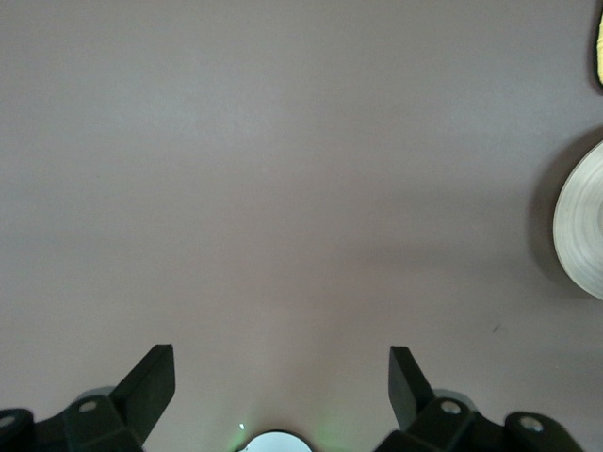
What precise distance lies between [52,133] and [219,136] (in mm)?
289

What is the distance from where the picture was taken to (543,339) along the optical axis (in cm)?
65.2

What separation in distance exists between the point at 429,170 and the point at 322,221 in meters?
0.19

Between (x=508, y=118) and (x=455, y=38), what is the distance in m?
0.15

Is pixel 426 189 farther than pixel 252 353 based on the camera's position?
No

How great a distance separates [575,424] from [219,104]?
34.20 inches

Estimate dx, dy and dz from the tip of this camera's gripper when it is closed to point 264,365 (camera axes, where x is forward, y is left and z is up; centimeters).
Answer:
(52.6, 6.6, -19.5)

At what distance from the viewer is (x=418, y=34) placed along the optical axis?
55.6cm

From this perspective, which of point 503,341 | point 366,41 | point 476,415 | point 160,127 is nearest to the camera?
point 476,415

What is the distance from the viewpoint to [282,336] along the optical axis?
676 millimetres

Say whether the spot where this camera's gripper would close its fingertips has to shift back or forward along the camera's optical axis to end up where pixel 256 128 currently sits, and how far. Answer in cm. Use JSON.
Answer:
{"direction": "forward", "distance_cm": 43.3}

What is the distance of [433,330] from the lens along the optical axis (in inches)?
25.92

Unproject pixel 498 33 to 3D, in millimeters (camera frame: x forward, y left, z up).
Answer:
(550, -296, 299)

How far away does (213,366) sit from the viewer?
2.285 feet

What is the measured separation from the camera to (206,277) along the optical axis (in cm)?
65.8

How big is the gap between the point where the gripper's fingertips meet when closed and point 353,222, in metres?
0.47

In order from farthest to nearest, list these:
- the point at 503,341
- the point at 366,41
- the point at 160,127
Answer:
the point at 503,341 > the point at 160,127 > the point at 366,41

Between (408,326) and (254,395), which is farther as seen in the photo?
(254,395)

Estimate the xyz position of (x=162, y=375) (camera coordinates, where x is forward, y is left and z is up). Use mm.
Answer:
(140, 55, -56)

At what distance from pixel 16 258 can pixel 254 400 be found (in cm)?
52.0

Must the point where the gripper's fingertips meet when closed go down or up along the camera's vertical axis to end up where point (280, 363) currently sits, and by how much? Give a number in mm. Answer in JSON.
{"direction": "down", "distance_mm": 191}

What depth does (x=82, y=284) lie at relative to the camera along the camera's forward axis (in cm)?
67.4

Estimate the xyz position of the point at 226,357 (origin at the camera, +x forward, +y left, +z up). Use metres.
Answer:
(0.691, 0.148, -0.242)

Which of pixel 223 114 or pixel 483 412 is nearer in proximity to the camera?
pixel 223 114

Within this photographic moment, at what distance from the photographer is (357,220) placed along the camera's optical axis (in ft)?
2.04

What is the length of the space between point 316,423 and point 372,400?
121mm

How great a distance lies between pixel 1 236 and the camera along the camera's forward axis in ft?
2.17
